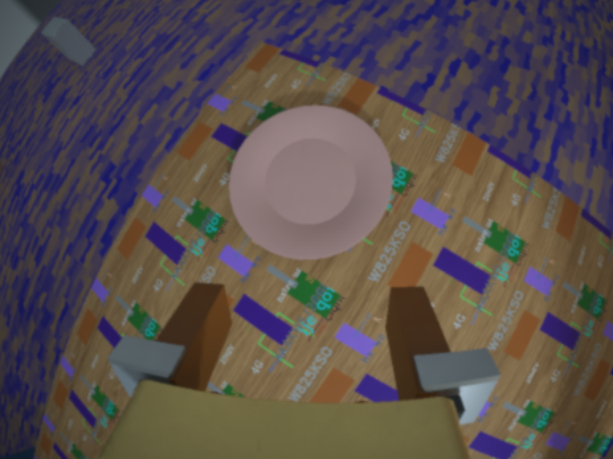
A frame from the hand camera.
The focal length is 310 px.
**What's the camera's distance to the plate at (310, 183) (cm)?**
It's about 36.4 cm away.

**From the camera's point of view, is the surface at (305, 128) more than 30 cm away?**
yes

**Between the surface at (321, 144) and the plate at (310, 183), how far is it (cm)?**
roughly 5.2 cm

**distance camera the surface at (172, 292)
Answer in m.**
The surface at (172, 292) sits about 0.368 m away.

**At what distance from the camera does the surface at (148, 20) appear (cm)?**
The surface at (148, 20) sits about 163.1 cm away.

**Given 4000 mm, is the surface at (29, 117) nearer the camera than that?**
yes

